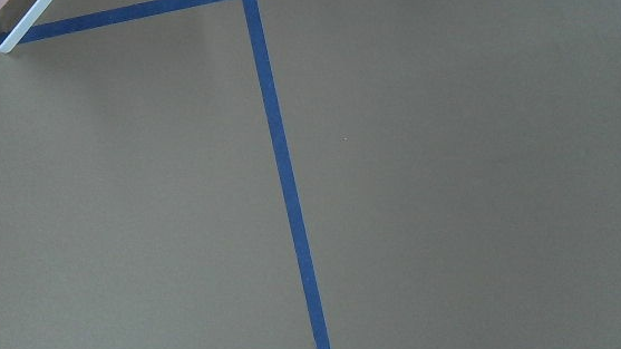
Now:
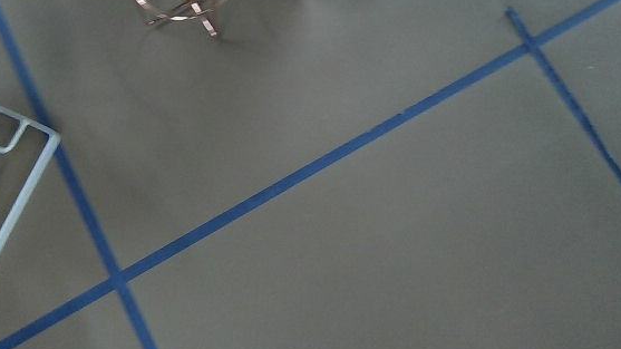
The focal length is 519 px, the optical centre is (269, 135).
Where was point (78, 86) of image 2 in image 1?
out of view
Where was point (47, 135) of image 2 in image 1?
out of view
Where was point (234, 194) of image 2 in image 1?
out of view
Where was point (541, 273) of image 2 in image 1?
out of view
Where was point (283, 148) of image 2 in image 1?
out of view
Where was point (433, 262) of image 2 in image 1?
[591, 82]
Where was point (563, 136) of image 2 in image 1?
out of view
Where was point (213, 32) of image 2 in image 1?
out of view
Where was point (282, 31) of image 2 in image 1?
out of view
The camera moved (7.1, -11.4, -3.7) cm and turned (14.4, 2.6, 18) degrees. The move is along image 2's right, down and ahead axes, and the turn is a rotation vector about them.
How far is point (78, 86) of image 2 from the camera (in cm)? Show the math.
Same point in image 1: out of view, so can't triangulate
Depth by eye ≈ 44.7 cm
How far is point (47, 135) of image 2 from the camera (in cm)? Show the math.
Same point in image 1: out of view, so can't triangulate
Depth by eye ≈ 43.6 cm
